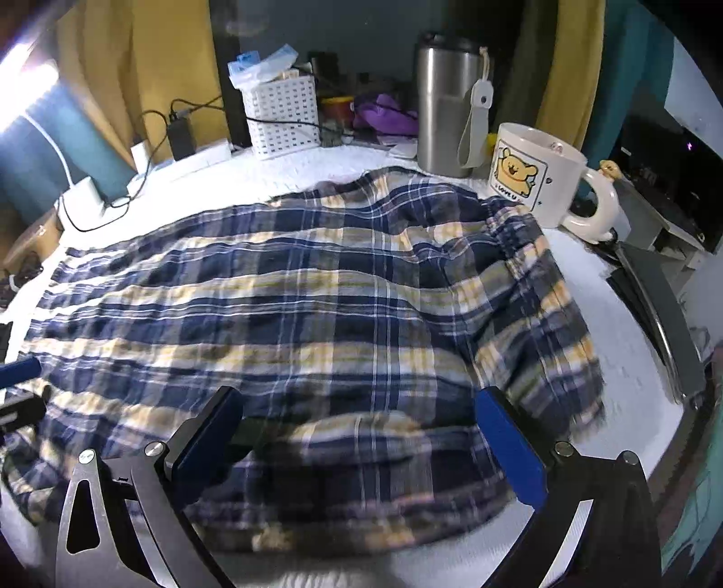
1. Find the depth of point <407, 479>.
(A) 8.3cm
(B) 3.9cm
A
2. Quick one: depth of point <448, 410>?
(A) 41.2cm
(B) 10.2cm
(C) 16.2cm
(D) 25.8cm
B
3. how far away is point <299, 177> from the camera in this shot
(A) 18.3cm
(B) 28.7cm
B
